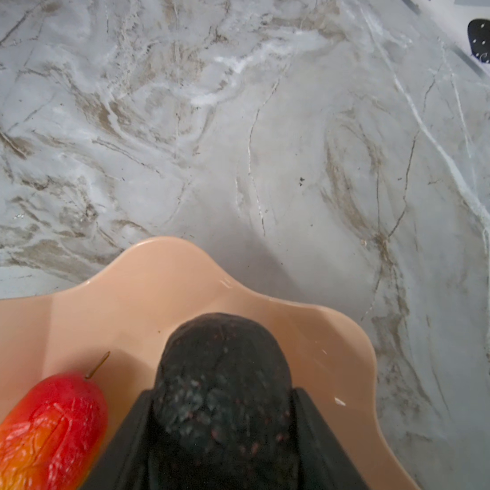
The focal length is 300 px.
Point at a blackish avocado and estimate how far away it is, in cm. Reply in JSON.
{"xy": [224, 446], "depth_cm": 7.2}
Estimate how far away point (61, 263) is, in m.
0.195
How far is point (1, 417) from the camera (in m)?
0.142
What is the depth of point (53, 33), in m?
0.240
